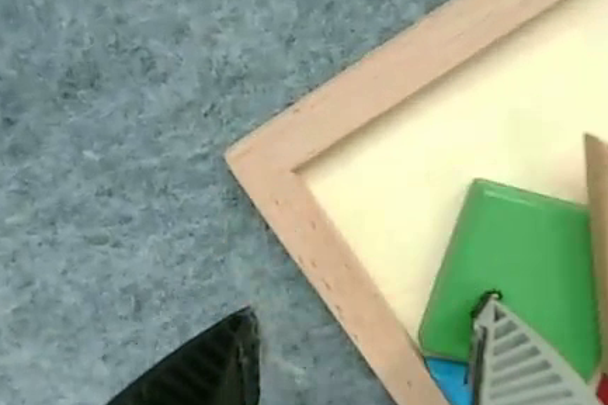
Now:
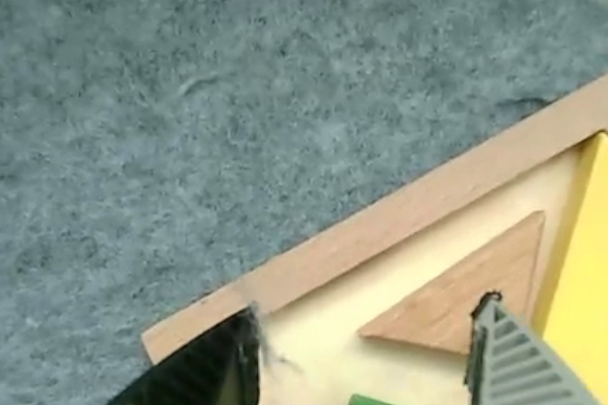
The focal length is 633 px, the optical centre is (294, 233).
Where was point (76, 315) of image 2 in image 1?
[141, 143]
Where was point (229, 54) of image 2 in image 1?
out of view
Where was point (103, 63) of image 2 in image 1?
out of view
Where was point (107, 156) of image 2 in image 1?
out of view
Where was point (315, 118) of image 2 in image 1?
out of view
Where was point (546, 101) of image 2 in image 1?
out of view
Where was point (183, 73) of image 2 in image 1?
out of view
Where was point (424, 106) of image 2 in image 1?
out of view
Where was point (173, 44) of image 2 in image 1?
out of view
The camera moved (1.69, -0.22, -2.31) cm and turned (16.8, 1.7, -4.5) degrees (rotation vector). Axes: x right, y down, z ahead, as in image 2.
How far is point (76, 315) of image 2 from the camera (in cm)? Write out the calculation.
Match in image 1: (141, 143)
Lens distortion: small
With the camera's turn undone = (141, 143) rotated by (-16.8, -1.7, 4.5) degrees = (121, 317)
Parallax in x = 121 - 76 = 45 px
Pixels from centre = 121 - 294 = -173 px
Depth = (focal length · move right - pixels from centre · move ahead) / parallax = (633 · 1.69 - (-173) · (-2.31)) / 45 = (1069.77 - 399.63) / 45 = 670.14 / 45 = 14.9 cm
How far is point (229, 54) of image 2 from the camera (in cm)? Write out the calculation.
Match in image 1: out of view, so can't triangulate
Estimated depth ≈ 14.9 cm
